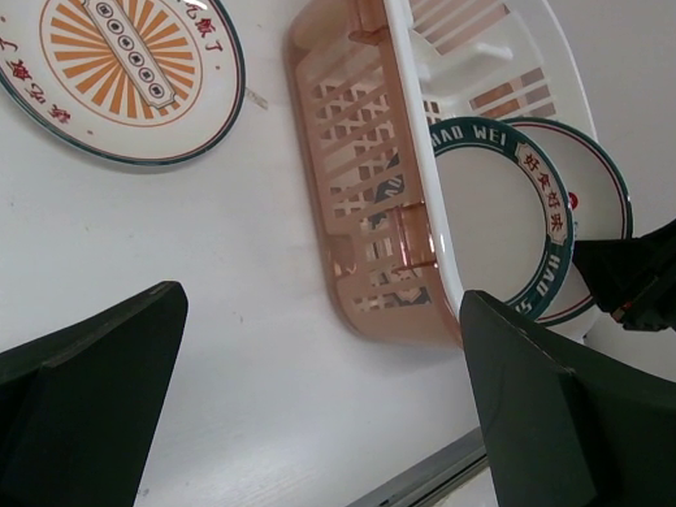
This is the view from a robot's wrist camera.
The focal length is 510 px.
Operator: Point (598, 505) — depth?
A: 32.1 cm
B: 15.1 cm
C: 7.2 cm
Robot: C
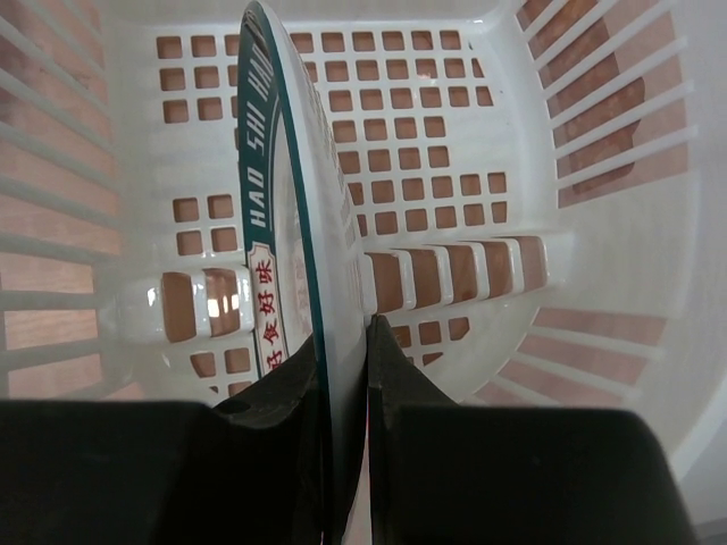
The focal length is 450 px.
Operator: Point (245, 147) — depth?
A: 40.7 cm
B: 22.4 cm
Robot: B
